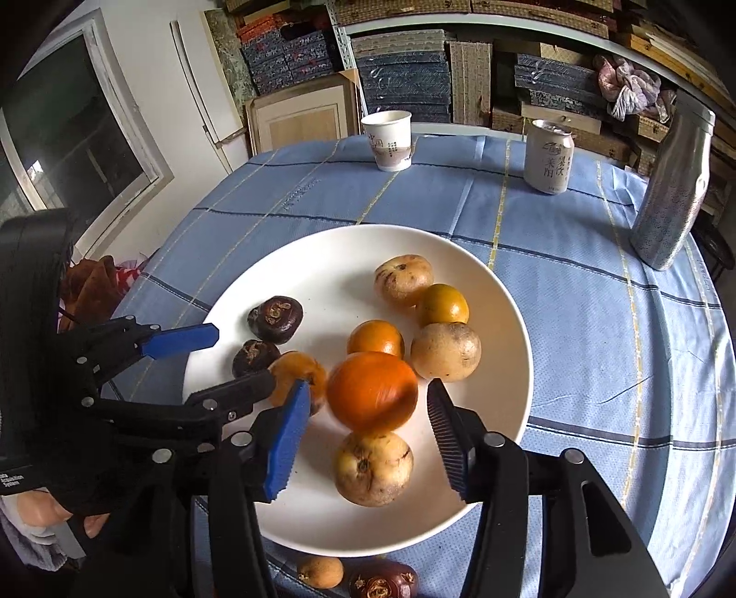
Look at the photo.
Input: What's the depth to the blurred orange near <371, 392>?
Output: 0.129 m or so.
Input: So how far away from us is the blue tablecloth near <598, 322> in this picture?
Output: Somewhere near 0.187 m.
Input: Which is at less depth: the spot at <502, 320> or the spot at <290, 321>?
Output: The spot at <502, 320> is nearer the lens.
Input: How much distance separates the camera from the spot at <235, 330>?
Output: Around 0.236 m.
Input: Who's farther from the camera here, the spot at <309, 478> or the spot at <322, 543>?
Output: That's the spot at <309, 478>.
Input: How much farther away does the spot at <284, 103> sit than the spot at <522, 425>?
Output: Something like 0.905 m.
